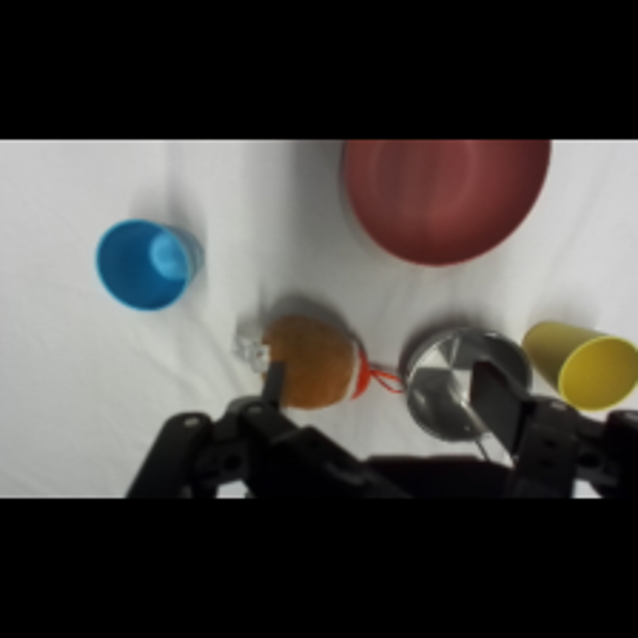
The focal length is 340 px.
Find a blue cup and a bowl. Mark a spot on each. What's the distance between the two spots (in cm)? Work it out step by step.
Blue cup: pixel (146, 263), depth ≈ 36.4 cm
Bowl: pixel (445, 197), depth ≈ 35.8 cm
Gap across the image ≈ 32.1 cm
Depth gap = 36.4 - 35.8 = 0.6 cm
Total distance = √(gap across the image² + depth gap²) = √(32.1² + 0.6²) = 32.1 cm
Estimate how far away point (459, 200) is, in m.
0.357
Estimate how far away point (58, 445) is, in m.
0.444
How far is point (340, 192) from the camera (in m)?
0.358
